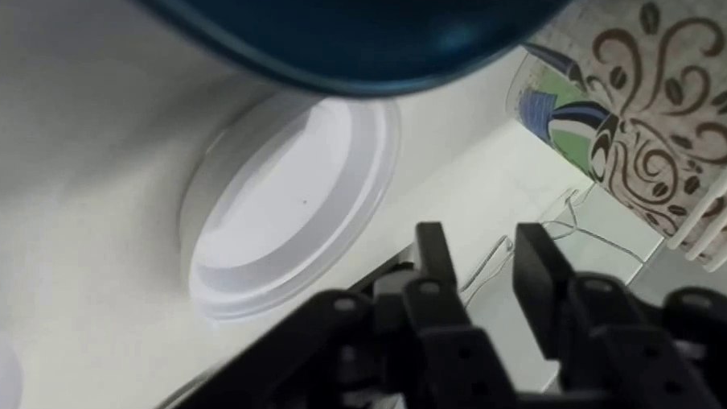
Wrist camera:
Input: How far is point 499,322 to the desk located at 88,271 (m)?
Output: 0.431
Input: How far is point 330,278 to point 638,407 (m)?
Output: 0.218
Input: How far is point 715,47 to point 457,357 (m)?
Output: 0.113
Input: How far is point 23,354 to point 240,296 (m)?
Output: 0.076
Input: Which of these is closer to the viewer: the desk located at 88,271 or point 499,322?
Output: desk located at 88,271
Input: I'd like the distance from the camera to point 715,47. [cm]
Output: 14.9
